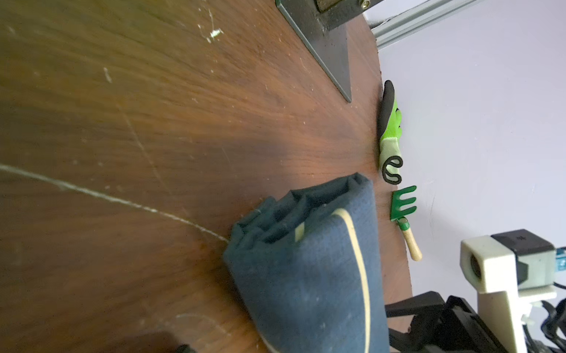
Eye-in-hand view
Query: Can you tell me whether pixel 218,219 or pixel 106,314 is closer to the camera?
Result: That's pixel 106,314.
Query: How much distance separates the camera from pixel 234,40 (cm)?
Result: Somewhere near 15.7 cm.
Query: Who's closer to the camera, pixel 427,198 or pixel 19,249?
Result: Pixel 19,249, it seems.
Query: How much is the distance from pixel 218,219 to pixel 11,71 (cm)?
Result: Best guess: 7.7 cm.
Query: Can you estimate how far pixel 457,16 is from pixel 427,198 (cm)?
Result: Around 37.8 cm, point to point.
